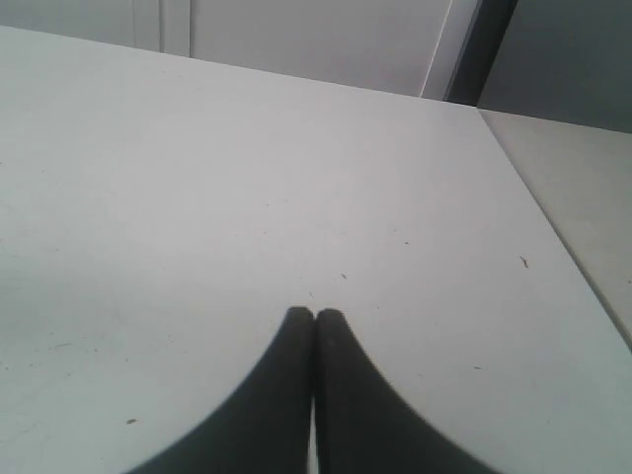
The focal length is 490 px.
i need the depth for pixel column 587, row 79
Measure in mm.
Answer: 998 millimetres
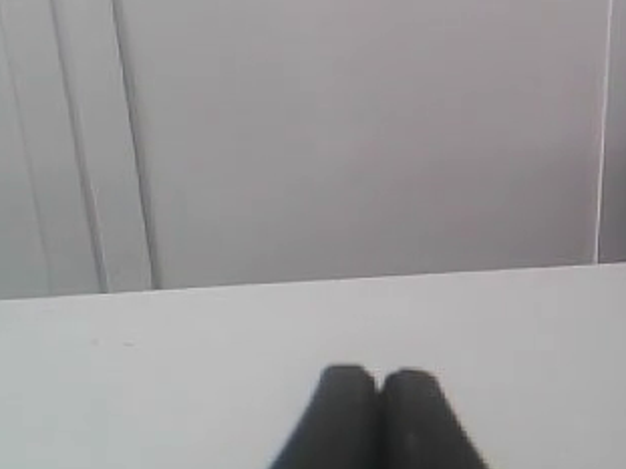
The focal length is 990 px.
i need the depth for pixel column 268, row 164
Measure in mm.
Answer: 1086 millimetres
